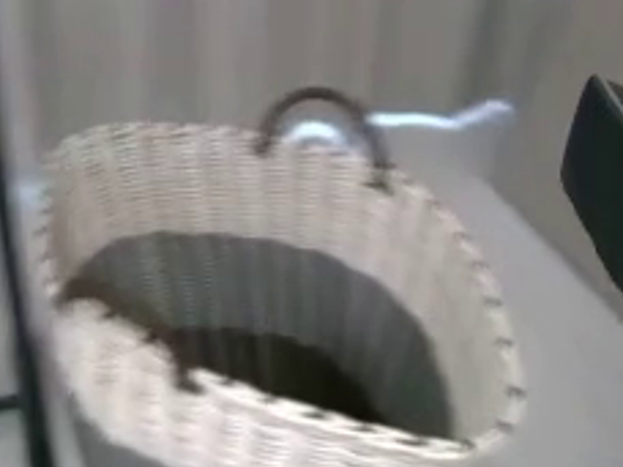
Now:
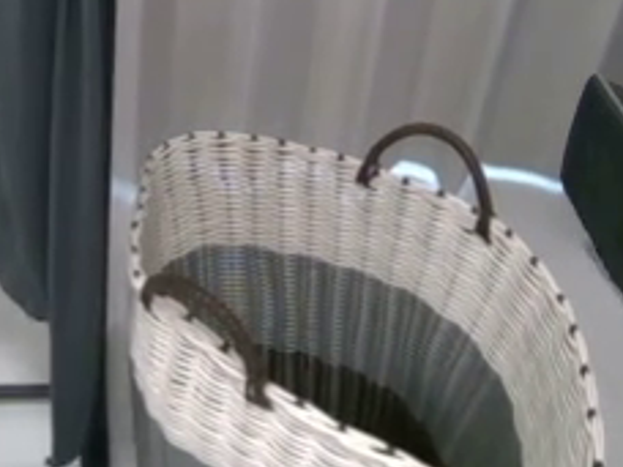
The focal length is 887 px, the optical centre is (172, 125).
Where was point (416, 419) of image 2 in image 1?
[345, 373]
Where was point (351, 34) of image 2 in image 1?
[233, 5]
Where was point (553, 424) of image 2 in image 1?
[470, 357]
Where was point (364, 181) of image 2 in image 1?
[262, 151]
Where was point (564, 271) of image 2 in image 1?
[464, 209]
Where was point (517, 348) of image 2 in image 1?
[430, 290]
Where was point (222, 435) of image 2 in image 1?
[159, 426]
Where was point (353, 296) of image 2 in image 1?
[268, 265]
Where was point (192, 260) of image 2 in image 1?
[106, 256]
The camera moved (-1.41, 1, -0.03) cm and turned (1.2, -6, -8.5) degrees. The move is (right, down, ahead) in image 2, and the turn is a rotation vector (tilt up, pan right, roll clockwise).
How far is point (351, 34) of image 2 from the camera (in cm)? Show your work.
In image 1: (233, 5)
Lens distortion: small
Corrected for the turn = (233, 5) rotated by (-1.2, 6, 8.5) degrees = (343, 40)
Shift in x = 343 - 351 = -8 px, too small to triangulate
Depth ~ 160.3 cm
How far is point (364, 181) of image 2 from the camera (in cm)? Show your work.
In image 1: (262, 151)
Lens distortion: small
Corrected for the turn = (262, 151) rotated by (-1.2, 6, 8.5) degrees = (351, 190)
Shift in x = 351 - 364 = -13 px
Pixels from centre = 351 - 172 = 179 px
Depth = (focal length * move right - pixels from centre * move ahead) / shift = (887 * (-1.41) - 179 * (-0.03)) / (-13) = (-1250.67 - (-5.37)) / (-13) = -1245.3 / (-13) = 95.8 cm
